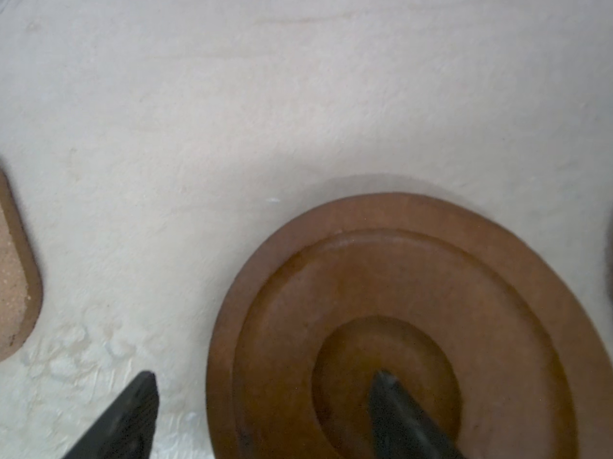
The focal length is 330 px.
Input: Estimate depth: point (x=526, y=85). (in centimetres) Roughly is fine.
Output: 11 cm
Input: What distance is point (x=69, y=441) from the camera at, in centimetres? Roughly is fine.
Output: 12 cm
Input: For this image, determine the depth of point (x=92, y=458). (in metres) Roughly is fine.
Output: 0.06 m
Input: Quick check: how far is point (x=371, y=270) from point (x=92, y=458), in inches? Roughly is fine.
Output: 3 in
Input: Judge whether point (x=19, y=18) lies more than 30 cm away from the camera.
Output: no
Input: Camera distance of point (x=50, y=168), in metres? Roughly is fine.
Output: 0.13 m
